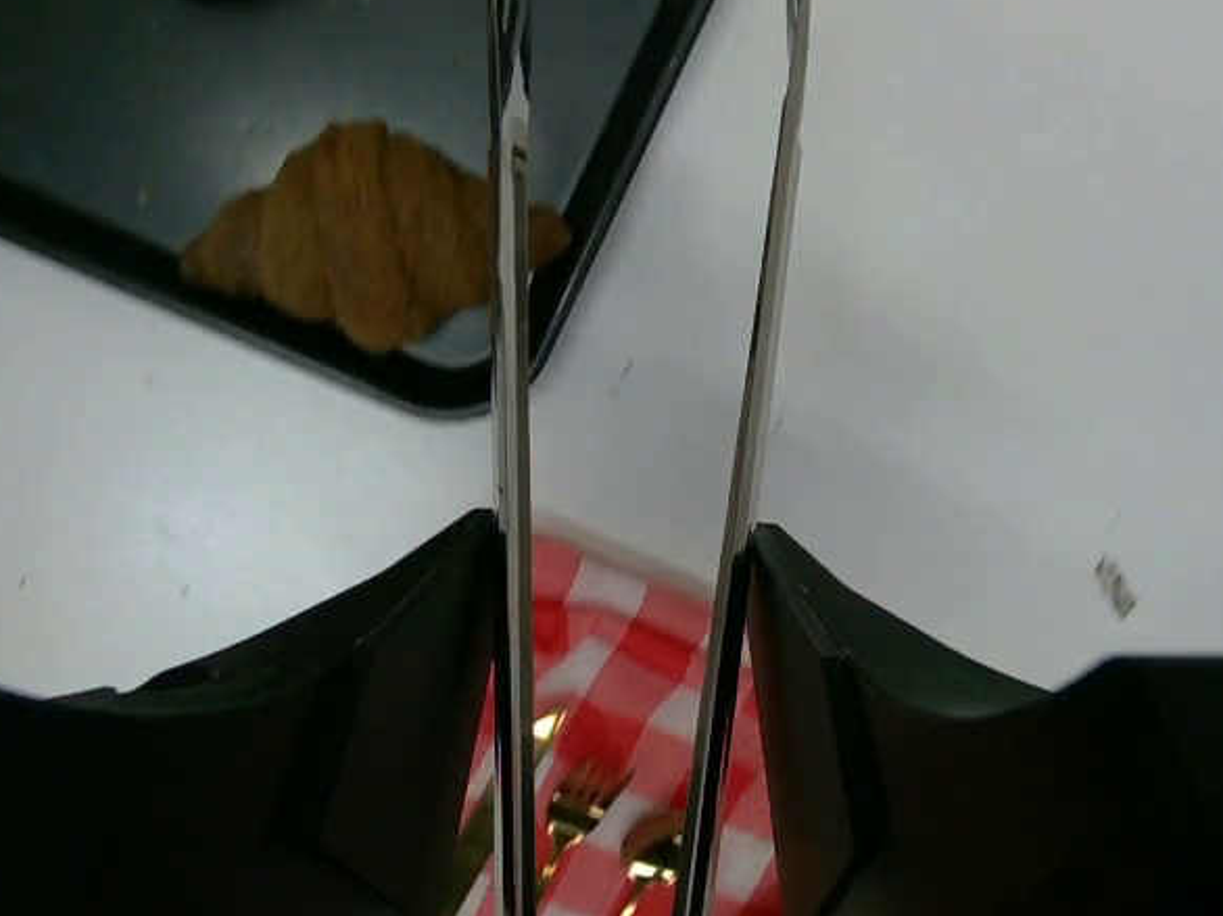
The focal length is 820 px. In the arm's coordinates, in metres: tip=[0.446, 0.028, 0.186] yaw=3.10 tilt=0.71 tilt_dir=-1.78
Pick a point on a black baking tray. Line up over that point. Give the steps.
Black baking tray: at (140, 101)
Going straight down, the gripper lands at: (577, 407)
Error right in the picture ≈ -0.145 m
Error up in the picture ≈ 0.105 m
Picture right, in the arm's axes = (cos(yaw), sin(yaw)) = (cos(3.10), sin(3.10)) = (-0.999, 0.042)
Picture up, in the arm's axes = (-sin(yaw), cos(yaw)) = (-0.042, -0.999)
Move = error right × picture right + error up × picture up = -0.145 × (-0.999, 0.042) + 0.105 × (-0.042, -0.999) = (0.140, -0.111) m
New position = tip + move = (0.446, 0.028) + (0.140, -0.111) = (0.586, -0.083) m
Length of the move = √(0.140² + (-0.111)²) = 0.179 m
Lined up to begin with (within 0.02 m)? 0.179 ≥ 0.02, so no
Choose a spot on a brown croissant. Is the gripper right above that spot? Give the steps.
Brown croissant: at (368, 234)
Going straight down, the gripper lands at: (577, 407)
Error right in the picture ≈ -0.065 m
Error up in the picture ≈ 0.059 m
Picture right, in the arm's axes = (cos(yaw), sin(yaw)) = (cos(3.10), sin(3.10)) = (-0.999, 0.042)
Picture up, in the arm's axes = (-sin(yaw), cos(yaw)) = (-0.042, -0.999)
Move = error right × picture right + error up × picture up = -0.065 × (-0.999, 0.042) + 0.059 × (-0.042, -0.999) = (0.062, -0.062) m
New position = tip + move = (0.446, 0.028) + (0.062, -0.062) = (0.508, -0.034) m
Length of the move = √(0.062² + (-0.062)²) = 0.088 m
Lined up (within 0.02 m)? 0.088 ≥ 0.02, so no
